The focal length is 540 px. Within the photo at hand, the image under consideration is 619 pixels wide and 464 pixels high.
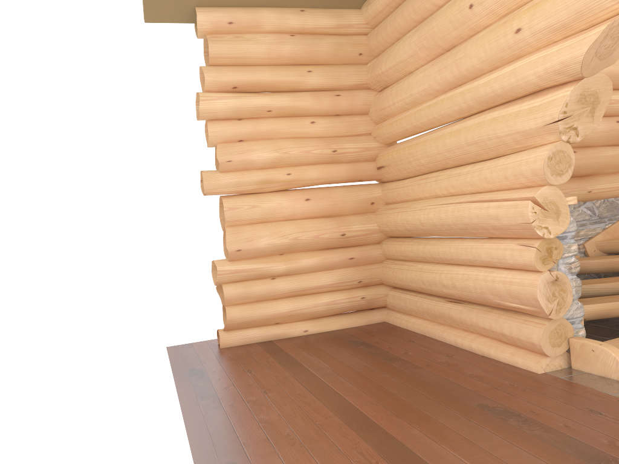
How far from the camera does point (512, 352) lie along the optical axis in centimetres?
505

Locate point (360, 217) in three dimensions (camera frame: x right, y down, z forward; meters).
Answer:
(0.71, -0.20, 7.49)

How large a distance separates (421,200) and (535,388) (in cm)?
283

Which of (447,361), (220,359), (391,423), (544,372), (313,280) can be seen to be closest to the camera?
(391,423)

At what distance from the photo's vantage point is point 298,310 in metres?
7.18

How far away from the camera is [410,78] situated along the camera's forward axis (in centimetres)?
636

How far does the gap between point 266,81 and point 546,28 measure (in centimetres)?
368

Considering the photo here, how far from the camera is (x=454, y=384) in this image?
4618 mm

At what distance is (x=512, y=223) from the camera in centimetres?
480

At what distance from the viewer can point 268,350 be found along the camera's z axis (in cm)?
653

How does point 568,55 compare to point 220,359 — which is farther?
point 220,359

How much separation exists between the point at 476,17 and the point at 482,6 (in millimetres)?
153

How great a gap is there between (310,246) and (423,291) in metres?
1.62

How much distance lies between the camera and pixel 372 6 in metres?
7.11

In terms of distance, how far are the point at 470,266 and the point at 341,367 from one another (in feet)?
5.69

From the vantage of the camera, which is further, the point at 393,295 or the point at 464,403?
the point at 393,295

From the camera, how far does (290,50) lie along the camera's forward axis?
708 cm

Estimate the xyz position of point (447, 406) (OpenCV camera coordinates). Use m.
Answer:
(1.06, 1.34, 4.13)

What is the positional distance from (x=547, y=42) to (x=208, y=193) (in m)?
4.24

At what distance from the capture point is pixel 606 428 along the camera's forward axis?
3469mm

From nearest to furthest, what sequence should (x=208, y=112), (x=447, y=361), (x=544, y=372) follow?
(x=544, y=372) → (x=447, y=361) → (x=208, y=112)

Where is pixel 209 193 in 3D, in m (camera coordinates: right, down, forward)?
(-1.29, -0.50, 6.89)

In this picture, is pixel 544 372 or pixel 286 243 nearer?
pixel 544 372
